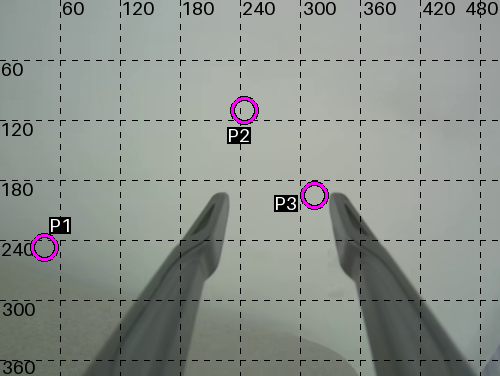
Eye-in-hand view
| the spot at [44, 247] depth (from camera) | 57.1 cm |
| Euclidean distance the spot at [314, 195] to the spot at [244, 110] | 22.2 cm |
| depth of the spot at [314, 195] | 52.8 cm |
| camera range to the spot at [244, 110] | 49.1 cm |
